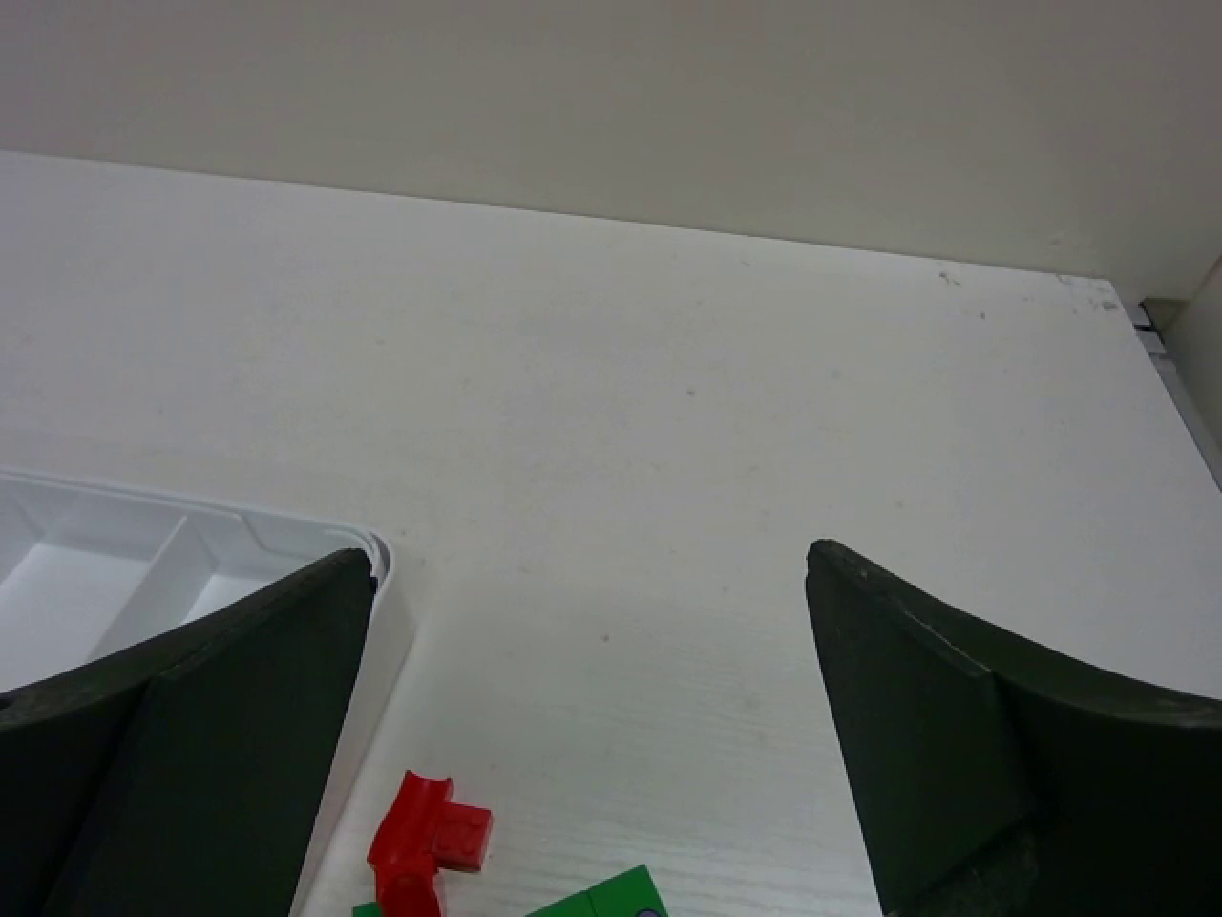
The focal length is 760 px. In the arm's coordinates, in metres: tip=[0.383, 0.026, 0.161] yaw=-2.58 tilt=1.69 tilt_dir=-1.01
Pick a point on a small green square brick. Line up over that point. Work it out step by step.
Small green square brick: pixel (631, 893)
Spot straight below the gripper: (584, 837)
Gap right in the picture ~ 0.014 m
Gap up in the picture ~ -0.022 m
Picture right, in the arm's axes = (cos(yaw), sin(yaw)) = (cos(-2.58), sin(-2.58)) = (-0.846, -0.533)
Picture up, in the arm's axes = (-sin(yaw), cos(yaw)) = (0.533, -0.846)
Move = gap right * picture right + gap up * picture up = 0.014 * (-0.846, -0.533) + (-0.022) * (0.533, -0.846) = (-0.024, 0.011) m
Target = tip + move = (0.383, 0.026) + (-0.024, 0.011) = (0.359, 0.037) m
Length of the move = sqrt((-0.024)**2 + 0.011**2) = 0.026 m
Lined up to begin with (within 0.02 m)? 0.026 >= 0.02, so no
